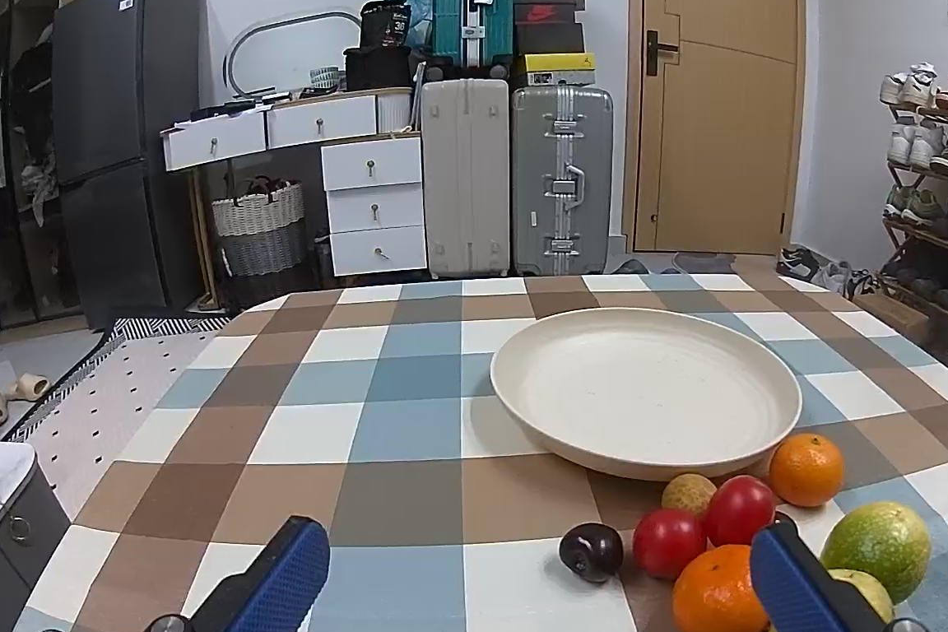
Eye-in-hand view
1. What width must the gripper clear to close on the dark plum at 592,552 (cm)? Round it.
3 cm
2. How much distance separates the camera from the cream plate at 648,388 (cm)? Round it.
34 cm
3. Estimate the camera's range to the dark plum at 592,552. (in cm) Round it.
19 cm
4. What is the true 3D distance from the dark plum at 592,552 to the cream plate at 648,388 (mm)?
166 mm
